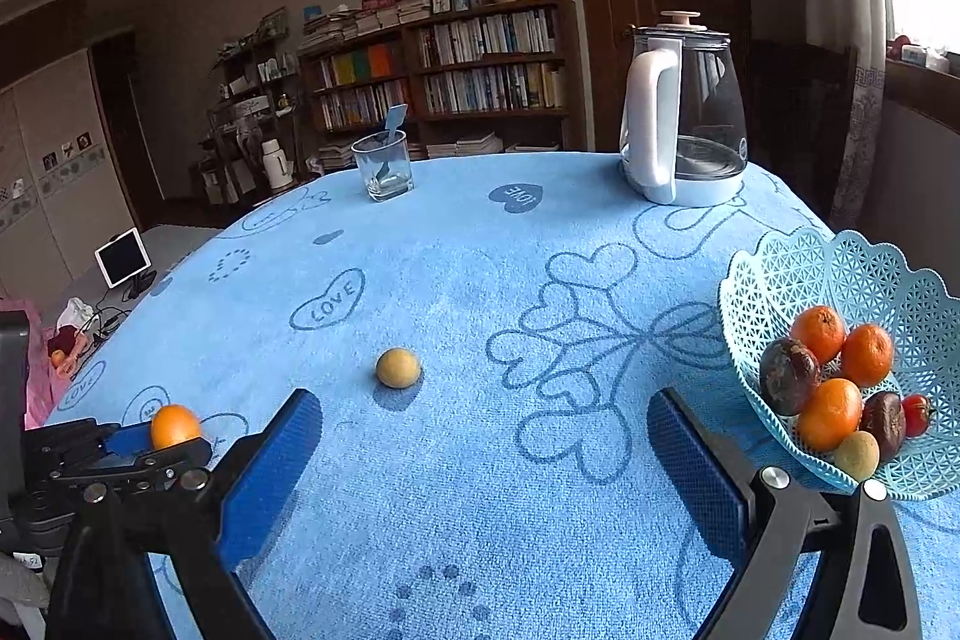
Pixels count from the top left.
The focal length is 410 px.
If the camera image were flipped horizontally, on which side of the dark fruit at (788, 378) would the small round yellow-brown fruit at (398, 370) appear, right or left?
right

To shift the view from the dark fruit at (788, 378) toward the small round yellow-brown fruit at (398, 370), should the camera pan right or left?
left

